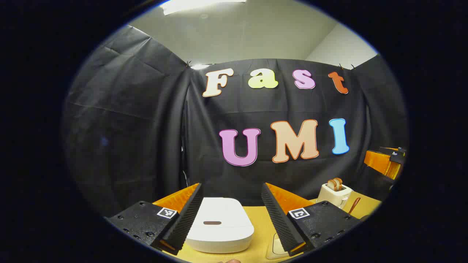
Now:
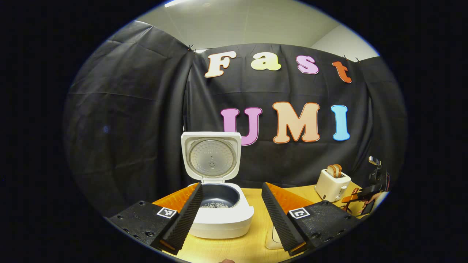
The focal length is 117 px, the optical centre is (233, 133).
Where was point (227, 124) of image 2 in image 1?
[225, 145]
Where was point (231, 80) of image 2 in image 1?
[228, 99]
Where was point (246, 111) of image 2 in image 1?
[244, 132]
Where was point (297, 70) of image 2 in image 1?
[294, 86]
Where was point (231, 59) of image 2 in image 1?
[228, 77]
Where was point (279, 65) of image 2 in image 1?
[276, 82]
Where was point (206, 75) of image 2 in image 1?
[204, 94]
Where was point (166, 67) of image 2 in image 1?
[164, 85]
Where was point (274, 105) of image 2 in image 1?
[272, 125]
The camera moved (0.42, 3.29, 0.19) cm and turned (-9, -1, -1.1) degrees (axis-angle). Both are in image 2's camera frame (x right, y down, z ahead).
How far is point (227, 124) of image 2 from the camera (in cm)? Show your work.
Same point in image 1: (225, 145)
Lens distortion: small
Without the rotation = (225, 145) rotated by (9, 1, 1.1) degrees = (227, 126)
Shift in y = 126 - 124 = 2 px, too small to triangulate
Estimated depth ≈ 82.0 cm
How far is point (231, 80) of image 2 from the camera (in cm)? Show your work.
Same point in image 1: (228, 99)
Lens distortion: too large to triangulate
Estimated depth ≈ 80.8 cm
